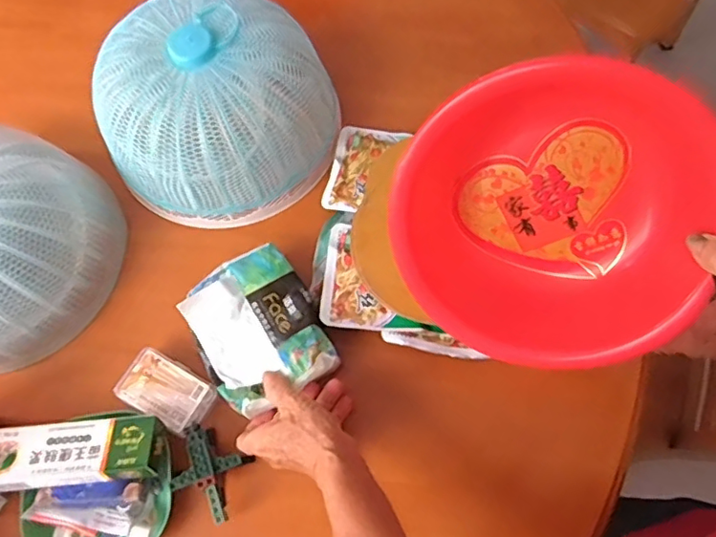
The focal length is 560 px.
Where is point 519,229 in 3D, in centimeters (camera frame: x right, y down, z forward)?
(13.5, -3.2, 46.2)

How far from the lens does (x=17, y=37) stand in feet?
2.328

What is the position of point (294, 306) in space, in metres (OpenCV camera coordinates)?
(-0.059, 0.036, 0.539)

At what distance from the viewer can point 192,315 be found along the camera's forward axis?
0.539 metres

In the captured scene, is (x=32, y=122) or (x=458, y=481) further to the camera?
(x=32, y=122)

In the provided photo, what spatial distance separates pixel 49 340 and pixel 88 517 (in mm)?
169

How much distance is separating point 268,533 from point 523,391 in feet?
0.888

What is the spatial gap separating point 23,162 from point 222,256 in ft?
0.651

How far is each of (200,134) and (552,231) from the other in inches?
12.93

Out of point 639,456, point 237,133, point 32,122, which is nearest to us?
point 237,133

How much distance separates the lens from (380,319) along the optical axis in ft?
1.761

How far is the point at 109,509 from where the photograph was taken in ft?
1.665

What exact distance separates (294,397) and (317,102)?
29.4cm

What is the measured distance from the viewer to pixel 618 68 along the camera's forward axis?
1.050 ft

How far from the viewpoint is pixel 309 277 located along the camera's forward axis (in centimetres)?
59.7

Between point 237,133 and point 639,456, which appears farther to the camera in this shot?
point 639,456

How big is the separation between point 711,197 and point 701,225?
2.1 cm

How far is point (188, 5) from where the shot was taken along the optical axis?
1.836 feet

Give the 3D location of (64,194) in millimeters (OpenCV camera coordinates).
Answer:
(-279, -71, 561)

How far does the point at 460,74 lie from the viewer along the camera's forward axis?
0.681 metres

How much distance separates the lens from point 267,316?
0.539 m

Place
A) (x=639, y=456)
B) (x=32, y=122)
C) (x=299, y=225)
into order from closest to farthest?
(x=299, y=225) → (x=32, y=122) → (x=639, y=456)
